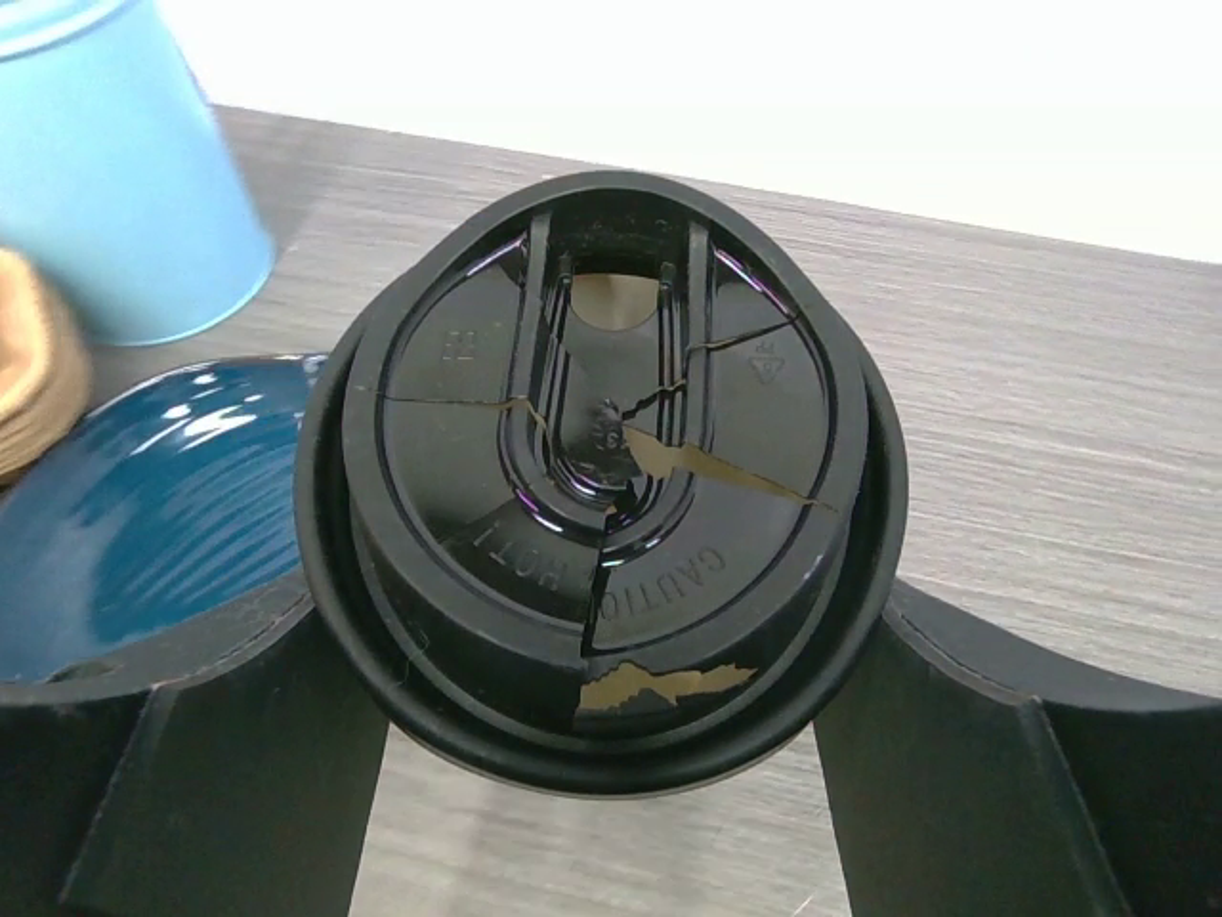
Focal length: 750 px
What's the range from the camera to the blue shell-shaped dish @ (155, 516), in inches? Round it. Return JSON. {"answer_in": 11}
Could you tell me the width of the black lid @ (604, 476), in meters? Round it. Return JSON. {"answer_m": 0.08}
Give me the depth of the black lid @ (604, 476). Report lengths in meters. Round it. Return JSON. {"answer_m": 0.09}
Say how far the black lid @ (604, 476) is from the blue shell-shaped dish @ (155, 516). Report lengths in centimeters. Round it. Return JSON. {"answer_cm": 26}
